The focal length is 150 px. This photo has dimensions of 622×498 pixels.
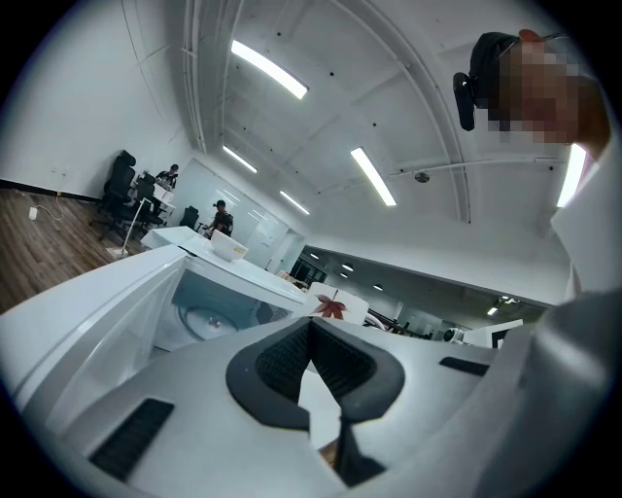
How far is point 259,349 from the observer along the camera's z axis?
62 mm

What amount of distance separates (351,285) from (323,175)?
4.194 metres

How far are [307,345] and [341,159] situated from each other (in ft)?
12.396

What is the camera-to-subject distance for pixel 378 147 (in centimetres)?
231.8

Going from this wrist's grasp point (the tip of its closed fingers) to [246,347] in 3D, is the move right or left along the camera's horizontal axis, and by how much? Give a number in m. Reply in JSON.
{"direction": "left", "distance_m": 0.040}

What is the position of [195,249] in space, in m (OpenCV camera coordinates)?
(-0.231, 0.006, 0.254)

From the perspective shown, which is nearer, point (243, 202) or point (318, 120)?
point (318, 120)

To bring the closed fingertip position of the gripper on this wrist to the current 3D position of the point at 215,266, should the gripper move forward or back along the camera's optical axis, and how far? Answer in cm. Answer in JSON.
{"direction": "forward", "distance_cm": 14.1}

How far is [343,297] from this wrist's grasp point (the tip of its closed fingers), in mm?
49

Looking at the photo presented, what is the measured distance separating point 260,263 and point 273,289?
5128 millimetres

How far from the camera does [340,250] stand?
168.03 inches

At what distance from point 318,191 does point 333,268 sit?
9.739 ft

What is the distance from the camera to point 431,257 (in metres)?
2.400

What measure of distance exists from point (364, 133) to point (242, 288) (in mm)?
3112

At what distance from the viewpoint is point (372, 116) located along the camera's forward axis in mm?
1821

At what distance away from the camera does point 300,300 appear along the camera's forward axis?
1.311 ft

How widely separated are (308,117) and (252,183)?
10.909 ft

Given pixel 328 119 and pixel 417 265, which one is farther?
pixel 417 265

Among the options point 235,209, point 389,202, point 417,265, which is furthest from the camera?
point 235,209

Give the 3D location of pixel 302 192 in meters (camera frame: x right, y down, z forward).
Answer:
(-0.266, -2.059, 5.364)

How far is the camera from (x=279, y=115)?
2687mm

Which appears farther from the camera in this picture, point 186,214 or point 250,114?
point 186,214

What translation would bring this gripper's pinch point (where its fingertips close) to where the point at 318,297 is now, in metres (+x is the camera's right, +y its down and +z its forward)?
(0.001, 0.002, 0.045)

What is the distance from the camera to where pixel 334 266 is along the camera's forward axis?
5.621m

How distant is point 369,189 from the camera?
344.0 cm

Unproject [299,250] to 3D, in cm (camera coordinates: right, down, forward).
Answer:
(-38.9, 16.1, 569.8)

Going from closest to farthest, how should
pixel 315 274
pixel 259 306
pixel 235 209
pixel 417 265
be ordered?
pixel 259 306
pixel 417 265
pixel 235 209
pixel 315 274
